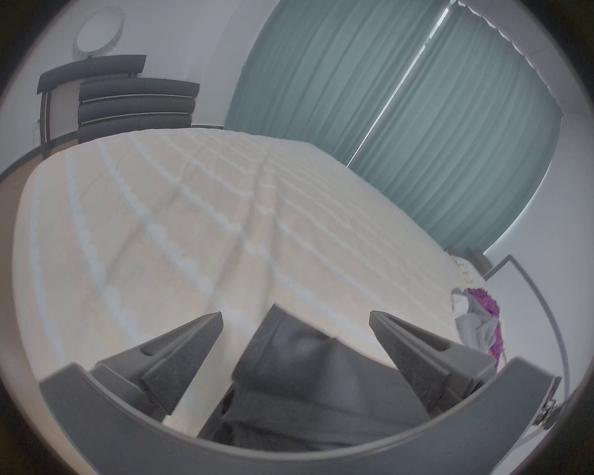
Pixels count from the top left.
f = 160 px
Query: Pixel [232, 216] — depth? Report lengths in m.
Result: That's 0.221 meters.
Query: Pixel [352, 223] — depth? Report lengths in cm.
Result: It's about 40.7 centimeters away.
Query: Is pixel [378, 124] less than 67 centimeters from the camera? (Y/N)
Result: N.
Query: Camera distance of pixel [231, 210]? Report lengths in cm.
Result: Roughly 22.9 centimeters from the viewpoint.
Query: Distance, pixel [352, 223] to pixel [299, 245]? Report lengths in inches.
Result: ~8.7 inches
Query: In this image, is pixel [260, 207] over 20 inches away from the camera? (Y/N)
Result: N.
